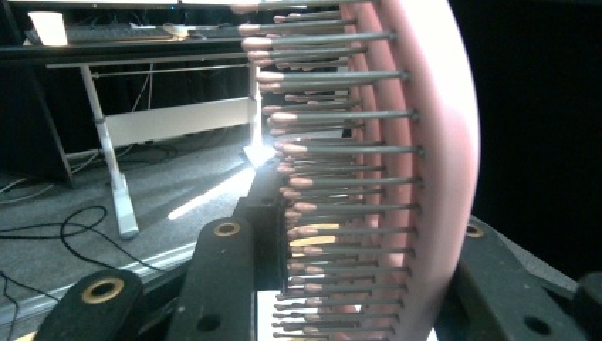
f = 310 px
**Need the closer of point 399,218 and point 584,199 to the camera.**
Point 399,218

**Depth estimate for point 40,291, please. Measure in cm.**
105.8 cm

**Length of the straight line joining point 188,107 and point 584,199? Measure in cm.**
155.2 cm

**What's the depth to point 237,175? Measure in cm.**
174.1 cm

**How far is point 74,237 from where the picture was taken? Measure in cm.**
126.3 cm

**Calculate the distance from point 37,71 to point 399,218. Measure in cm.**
150.2 cm

